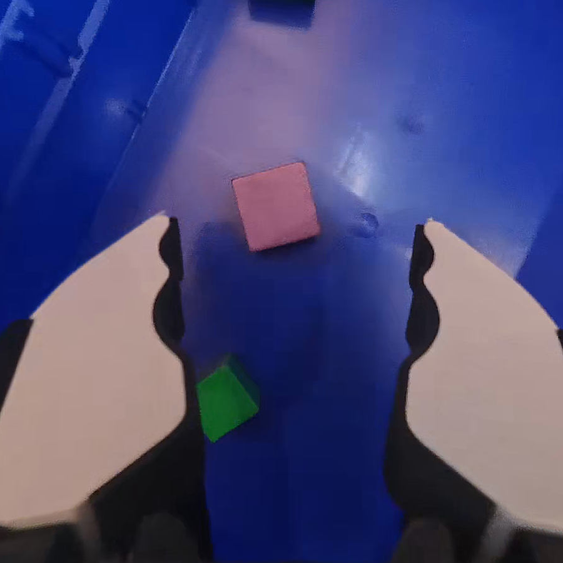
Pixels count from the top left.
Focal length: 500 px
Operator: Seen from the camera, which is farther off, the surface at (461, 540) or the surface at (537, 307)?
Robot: The surface at (537, 307) sits farther back.
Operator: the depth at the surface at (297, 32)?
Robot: It's about 181 mm away.
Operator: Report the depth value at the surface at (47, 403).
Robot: About 77 mm.
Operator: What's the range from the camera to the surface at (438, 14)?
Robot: Estimated at 180 mm.
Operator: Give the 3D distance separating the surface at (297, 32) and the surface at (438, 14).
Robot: It comes to 53 mm.
